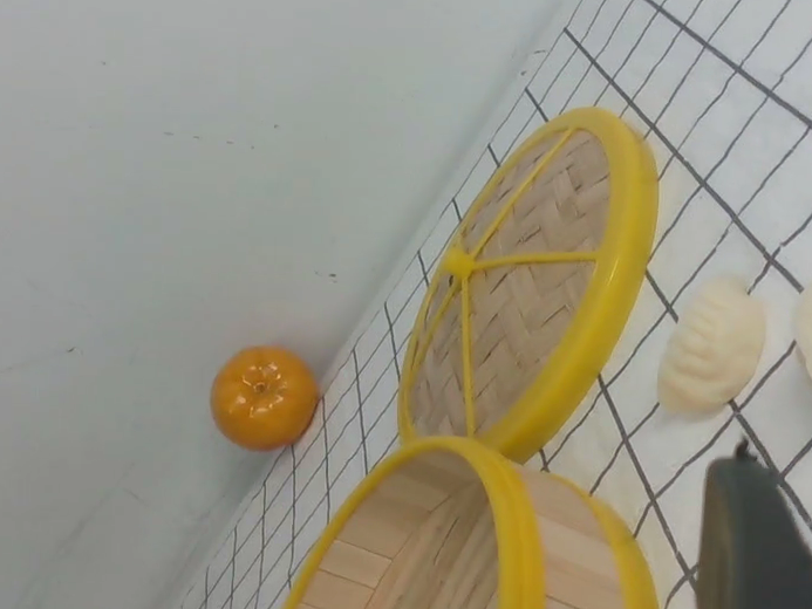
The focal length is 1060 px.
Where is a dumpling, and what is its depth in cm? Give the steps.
Location: (712, 351)
Endpoints: (678, 412), (747, 294)
Apparent size = √((747 - 678)² + (412 - 294)²) = 137 px
Real size ≈ 5.2 cm
Depth = focal length × real size / apparent size = 1060 × 5.2 / 137 = 40.2 cm
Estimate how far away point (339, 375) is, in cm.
82.8
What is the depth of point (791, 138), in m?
0.437
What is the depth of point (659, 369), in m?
0.410
